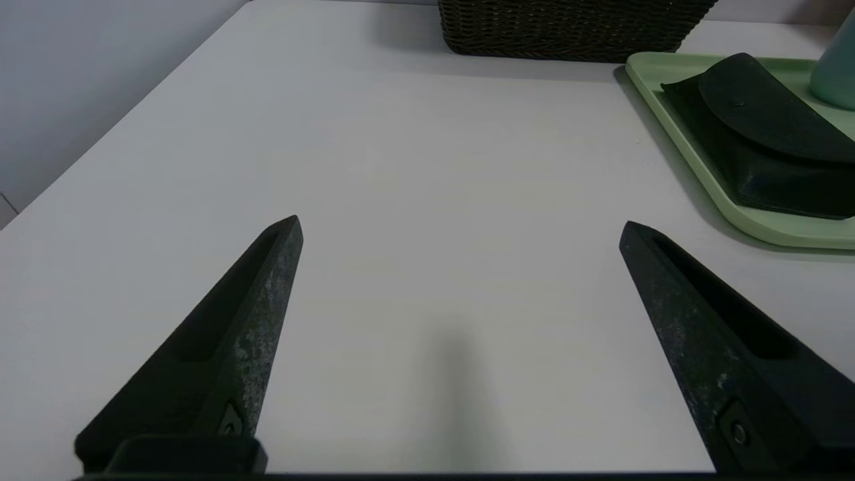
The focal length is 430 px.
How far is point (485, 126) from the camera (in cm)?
33.6
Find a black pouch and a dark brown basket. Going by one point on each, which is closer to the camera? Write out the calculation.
Black pouch: pixel (779, 152), depth ~ 26.5 cm
Dark brown basket: pixel (592, 31), depth ~ 40.7 cm
Depths: 26.5 < 40.7
Closer: black pouch
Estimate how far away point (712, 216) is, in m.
0.267
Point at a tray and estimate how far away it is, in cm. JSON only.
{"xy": [654, 69], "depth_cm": 41.9}
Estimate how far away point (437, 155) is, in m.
0.307
